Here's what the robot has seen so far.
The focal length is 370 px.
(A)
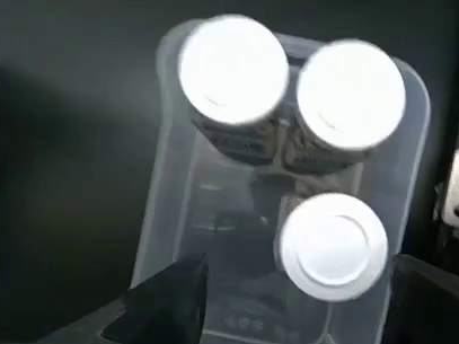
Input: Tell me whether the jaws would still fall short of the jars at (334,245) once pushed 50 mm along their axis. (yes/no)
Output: no
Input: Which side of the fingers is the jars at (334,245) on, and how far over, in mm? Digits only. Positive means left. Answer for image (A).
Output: -16
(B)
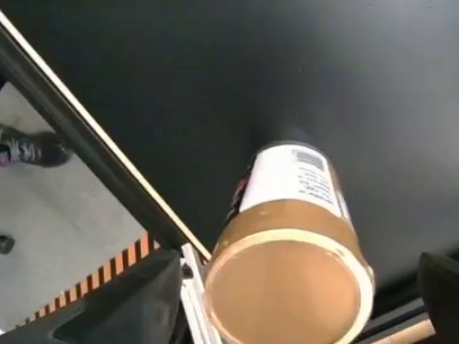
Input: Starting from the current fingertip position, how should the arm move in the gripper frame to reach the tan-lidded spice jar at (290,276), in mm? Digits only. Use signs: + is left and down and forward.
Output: (+3, +10, +10)
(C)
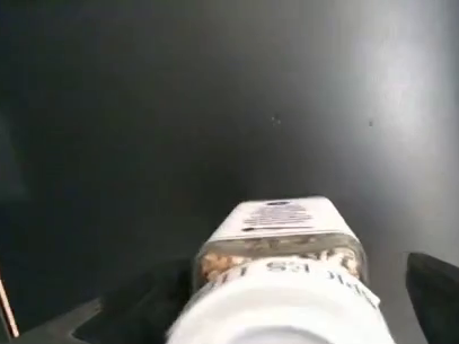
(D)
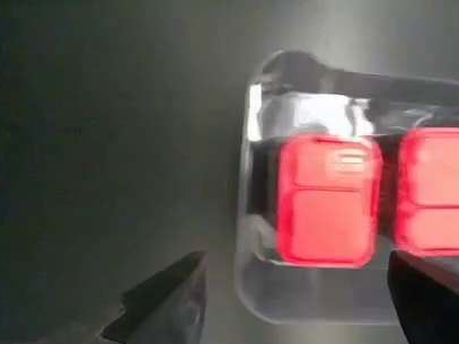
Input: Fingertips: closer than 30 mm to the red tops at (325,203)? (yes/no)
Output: no
